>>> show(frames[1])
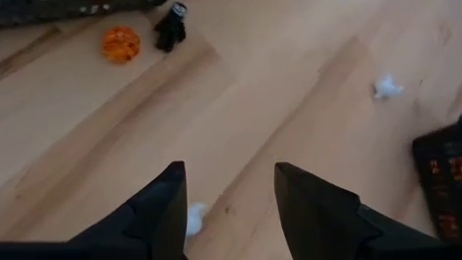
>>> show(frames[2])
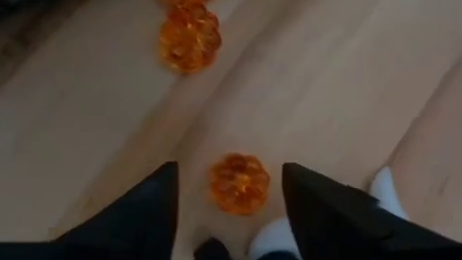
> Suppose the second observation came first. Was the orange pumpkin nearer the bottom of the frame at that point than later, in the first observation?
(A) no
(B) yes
(B) yes
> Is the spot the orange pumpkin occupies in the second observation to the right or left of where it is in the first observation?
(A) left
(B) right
(B) right
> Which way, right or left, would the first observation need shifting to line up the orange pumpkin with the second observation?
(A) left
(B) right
(B) right
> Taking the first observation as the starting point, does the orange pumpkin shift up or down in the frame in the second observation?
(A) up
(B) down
(B) down
